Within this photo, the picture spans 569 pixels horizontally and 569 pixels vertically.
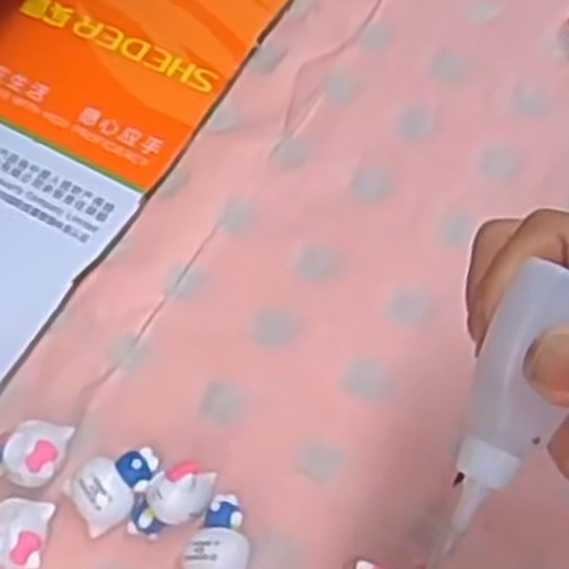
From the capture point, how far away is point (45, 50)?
0.482 meters

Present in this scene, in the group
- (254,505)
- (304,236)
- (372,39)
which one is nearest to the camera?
(254,505)

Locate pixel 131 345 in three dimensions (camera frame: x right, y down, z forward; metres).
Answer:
(-0.063, 0.025, 0.418)

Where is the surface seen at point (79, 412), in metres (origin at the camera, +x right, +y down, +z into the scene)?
(-0.081, 0.051, 0.403)

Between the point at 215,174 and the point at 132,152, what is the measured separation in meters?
0.038

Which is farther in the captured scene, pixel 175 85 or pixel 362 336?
pixel 175 85

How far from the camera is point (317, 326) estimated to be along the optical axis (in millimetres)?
425

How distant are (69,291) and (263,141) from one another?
0.115 meters

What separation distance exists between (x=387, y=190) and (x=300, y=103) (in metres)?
0.061

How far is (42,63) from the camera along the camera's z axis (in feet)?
1.570

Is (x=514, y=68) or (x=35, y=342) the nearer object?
(x=35, y=342)

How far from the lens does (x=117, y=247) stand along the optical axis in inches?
17.33

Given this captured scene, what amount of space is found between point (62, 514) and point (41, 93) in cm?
19.8

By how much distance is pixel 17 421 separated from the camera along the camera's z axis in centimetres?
40.3

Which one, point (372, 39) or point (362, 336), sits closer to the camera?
point (362, 336)

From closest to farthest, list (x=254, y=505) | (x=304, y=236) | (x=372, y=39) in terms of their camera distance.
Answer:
(x=254, y=505), (x=304, y=236), (x=372, y=39)

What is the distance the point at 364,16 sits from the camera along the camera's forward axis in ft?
1.643

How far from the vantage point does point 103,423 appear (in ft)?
1.312

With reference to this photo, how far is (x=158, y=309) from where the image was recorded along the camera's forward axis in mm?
426

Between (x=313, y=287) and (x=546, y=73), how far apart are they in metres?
0.158

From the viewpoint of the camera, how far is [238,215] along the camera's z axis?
447mm

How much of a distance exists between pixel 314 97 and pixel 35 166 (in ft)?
0.430

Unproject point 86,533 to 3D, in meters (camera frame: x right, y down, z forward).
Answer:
(-0.073, 0.092, 0.378)
